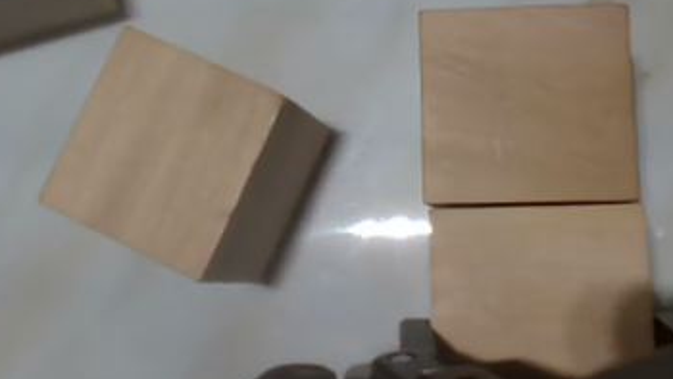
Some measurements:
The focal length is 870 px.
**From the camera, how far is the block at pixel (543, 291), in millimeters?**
Approximately 197 mm.

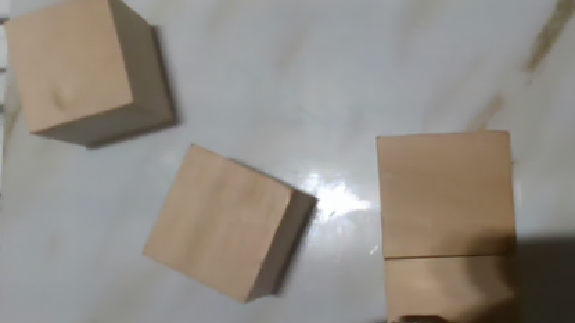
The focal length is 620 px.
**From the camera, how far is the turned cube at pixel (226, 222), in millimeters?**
Approximately 251 mm.

